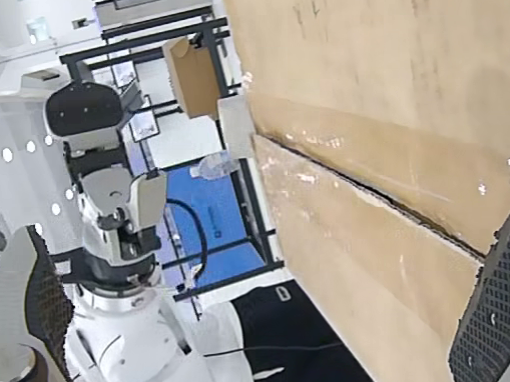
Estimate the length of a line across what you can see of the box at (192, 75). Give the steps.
True size ≈ 22.4 cm
Edges: (182, 37), (203, 115)
Apparent size = √((203 − 182)² + (115 − 37)²) = 81 px
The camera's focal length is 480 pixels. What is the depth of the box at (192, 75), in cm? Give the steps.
Depth = focal length × true size ÷ apparent size = 480 × 22.4 ÷ 81 = 132.7 cm
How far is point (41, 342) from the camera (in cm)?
8.8
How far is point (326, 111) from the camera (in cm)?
21.2
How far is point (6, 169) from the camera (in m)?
5.859
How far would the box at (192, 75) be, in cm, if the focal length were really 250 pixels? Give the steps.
Depth = focal length × true size ÷ apparent size = 250 × 22.4 ÷ 81 = 69.1 cm
